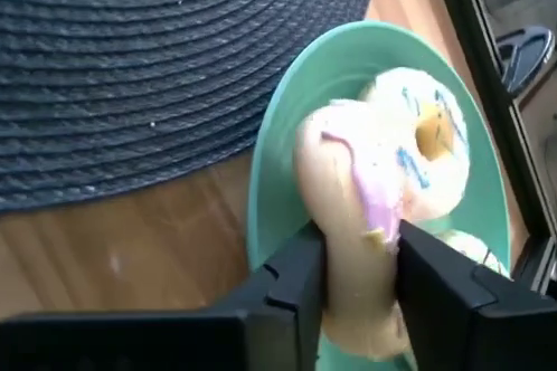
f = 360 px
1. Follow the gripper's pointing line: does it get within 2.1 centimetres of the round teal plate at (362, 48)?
No
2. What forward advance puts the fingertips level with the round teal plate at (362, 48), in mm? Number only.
92
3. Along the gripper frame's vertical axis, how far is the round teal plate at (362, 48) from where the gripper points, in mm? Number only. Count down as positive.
-49
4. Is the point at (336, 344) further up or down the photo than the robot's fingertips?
Down
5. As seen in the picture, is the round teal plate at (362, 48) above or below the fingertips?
Above
